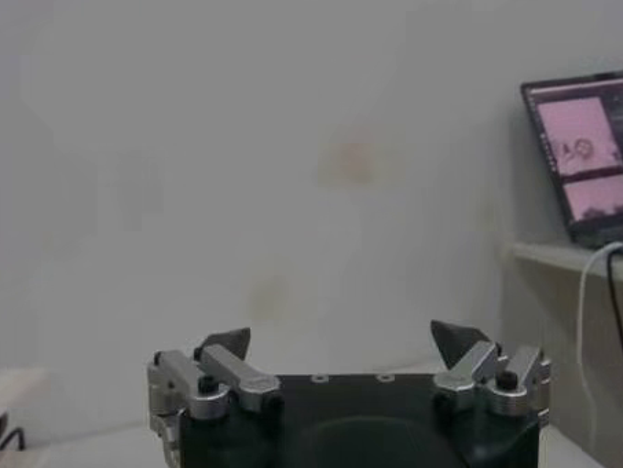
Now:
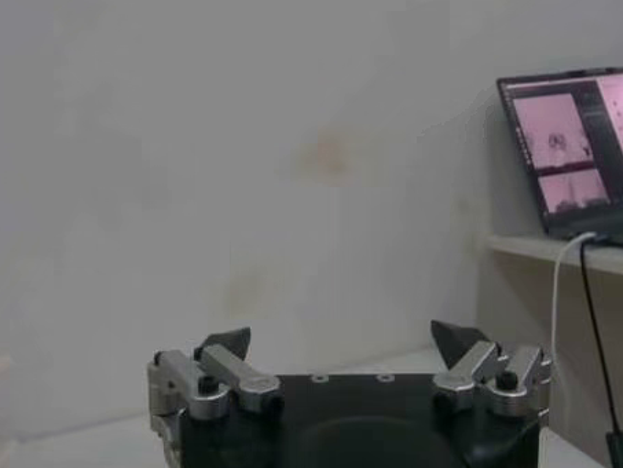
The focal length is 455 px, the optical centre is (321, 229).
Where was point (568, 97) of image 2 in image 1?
[596, 100]
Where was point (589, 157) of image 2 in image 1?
[618, 162]
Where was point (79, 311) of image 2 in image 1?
[108, 319]
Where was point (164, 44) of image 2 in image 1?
[189, 58]
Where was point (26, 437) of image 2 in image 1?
[60, 438]
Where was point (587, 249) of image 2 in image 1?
[615, 260]
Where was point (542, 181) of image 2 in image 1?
[568, 187]
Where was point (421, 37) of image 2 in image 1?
[444, 44]
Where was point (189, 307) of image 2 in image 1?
[213, 315]
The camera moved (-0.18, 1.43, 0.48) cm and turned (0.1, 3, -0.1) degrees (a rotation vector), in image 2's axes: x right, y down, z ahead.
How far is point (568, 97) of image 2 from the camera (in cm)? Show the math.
Same point in image 1: (596, 100)
Lens distortion: small
Corrected for the turn = (596, 100) rotated by (-0.1, -3, 0.1) degrees = (565, 105)
Parallax in y = 105 - 97 = 8 px, too small to triangulate
Depth by eye ≈ 75.4 cm
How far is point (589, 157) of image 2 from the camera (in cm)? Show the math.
Same point in image 1: (618, 162)
Lens distortion: small
Corrected for the turn = (618, 162) rotated by (-0.1, -3, 0.1) degrees = (585, 165)
Parallax in y = 165 - 157 = 8 px, too small to triangulate
Depth by eye ≈ 73.1 cm
